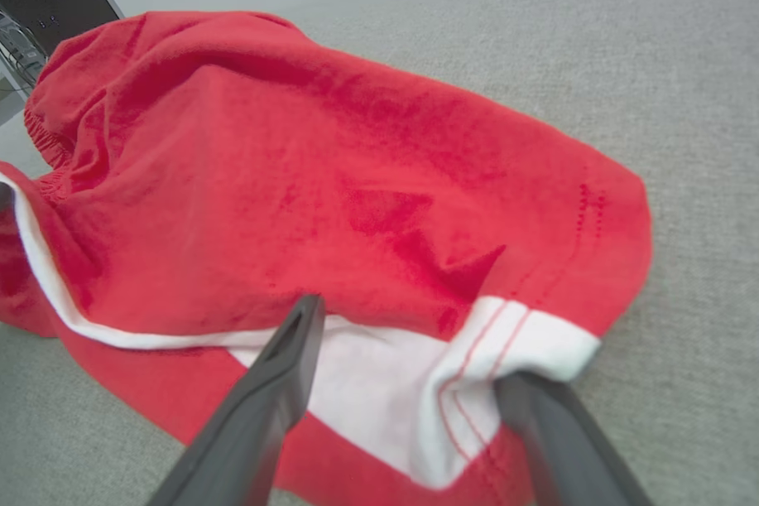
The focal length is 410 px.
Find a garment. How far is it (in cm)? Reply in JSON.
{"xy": [295, 175], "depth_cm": 13.9}
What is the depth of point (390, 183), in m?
0.133
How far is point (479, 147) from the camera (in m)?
0.129
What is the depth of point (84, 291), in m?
0.167
